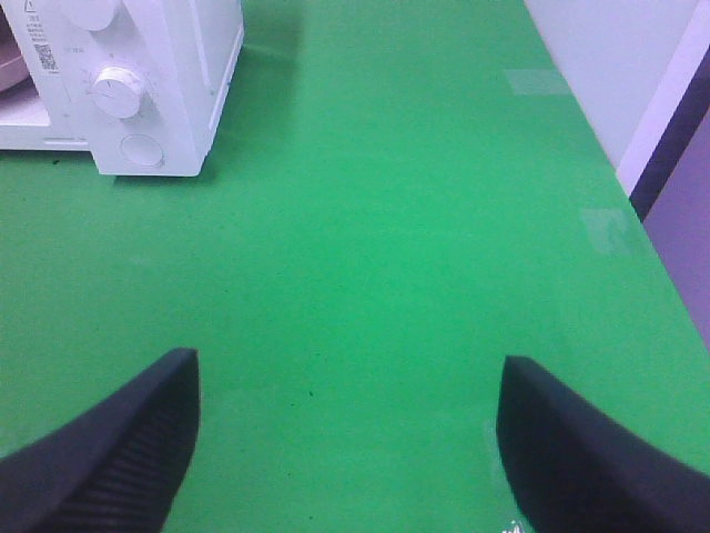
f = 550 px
**In a straight line, is the small round button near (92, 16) more than 22 inches from where the gripper's fingertips are?
Options: Yes | No**
No

**If the small round button near (92, 16) marks the destination, how far should the microwave near (119, 80) travel left/right, up/down and forward/back as the camera sees it?
Options: left by 0.1 inches, up by 1.3 inches and back by 1.5 inches | left by 0.1 inches, down by 1.3 inches and back by 1.5 inches**
left by 0.1 inches, up by 1.3 inches and back by 1.5 inches

